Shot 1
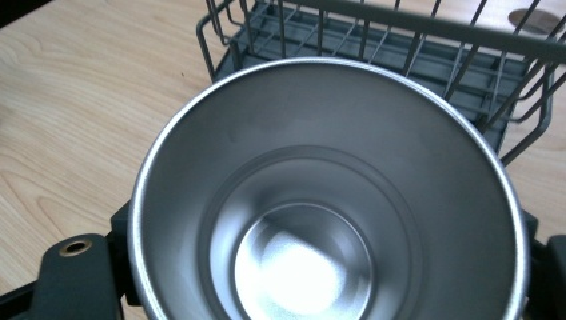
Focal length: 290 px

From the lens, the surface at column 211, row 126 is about 7.2 centimeters away.
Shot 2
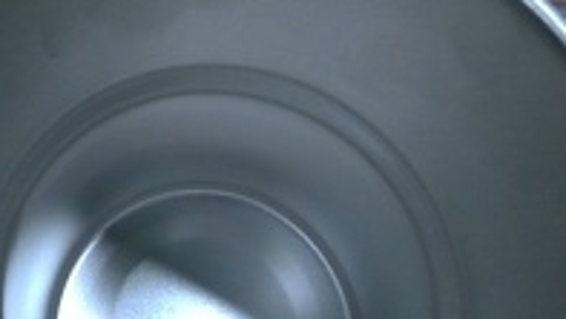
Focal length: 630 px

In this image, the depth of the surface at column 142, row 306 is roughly 10.0 centimeters.
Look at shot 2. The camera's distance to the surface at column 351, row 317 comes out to 9.9 centimeters.
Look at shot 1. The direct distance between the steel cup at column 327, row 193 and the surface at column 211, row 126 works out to 4.8 centimeters.
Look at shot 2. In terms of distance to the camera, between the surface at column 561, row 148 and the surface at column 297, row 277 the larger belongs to the surface at column 297, row 277.
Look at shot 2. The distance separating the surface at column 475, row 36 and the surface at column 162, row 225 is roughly 5.6 centimeters.
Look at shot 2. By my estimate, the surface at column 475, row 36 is 7.1 centimeters from the camera.
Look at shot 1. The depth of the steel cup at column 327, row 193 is 10.1 centimeters.
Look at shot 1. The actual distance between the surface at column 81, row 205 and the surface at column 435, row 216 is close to 23.2 centimeters.
